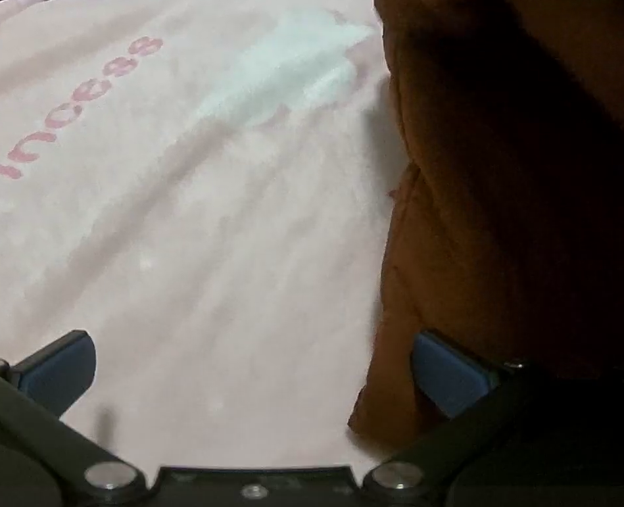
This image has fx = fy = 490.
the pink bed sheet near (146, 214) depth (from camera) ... 8.7 in.
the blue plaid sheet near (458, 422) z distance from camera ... Not in frame.
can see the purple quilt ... No.
